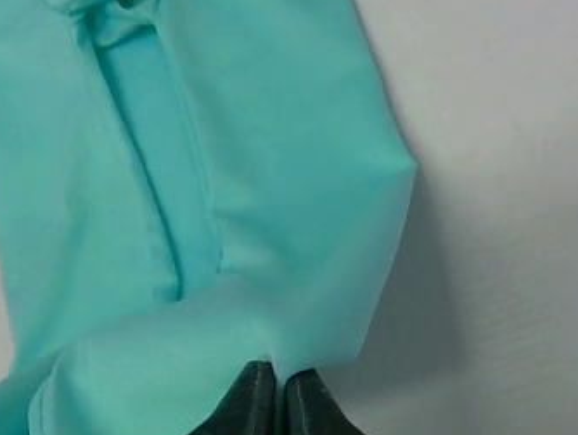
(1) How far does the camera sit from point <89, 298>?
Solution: ~14.1 in
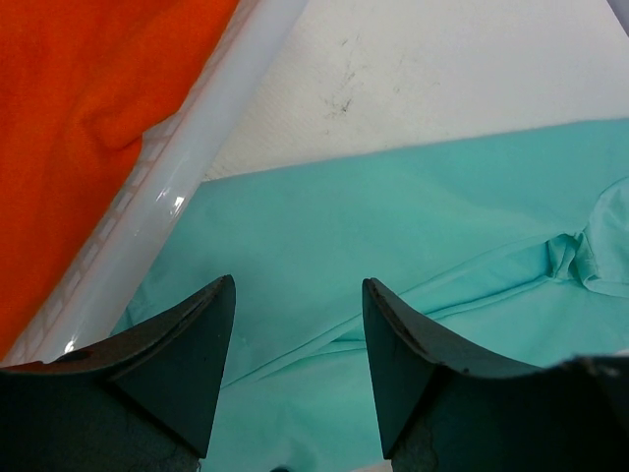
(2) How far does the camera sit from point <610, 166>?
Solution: ~15.8 in
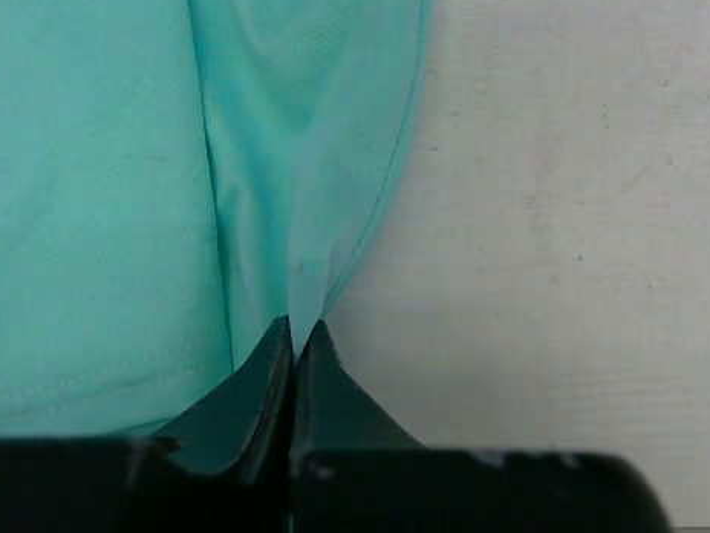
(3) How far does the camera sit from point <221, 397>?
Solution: ~3.6 in
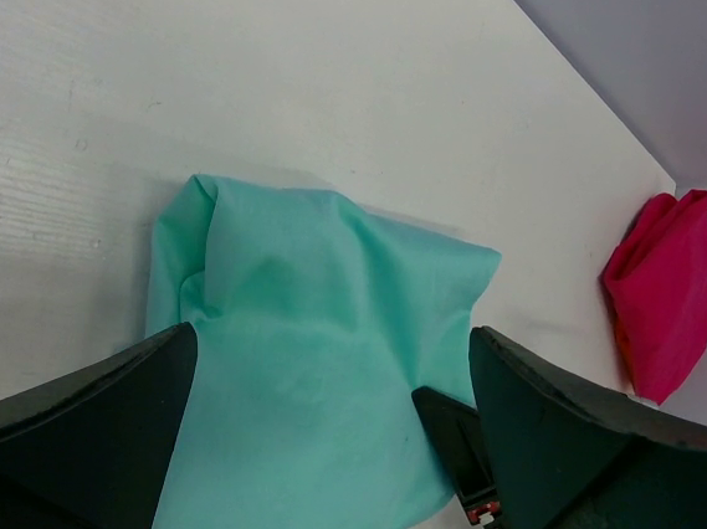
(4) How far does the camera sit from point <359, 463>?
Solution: ~12.4 in
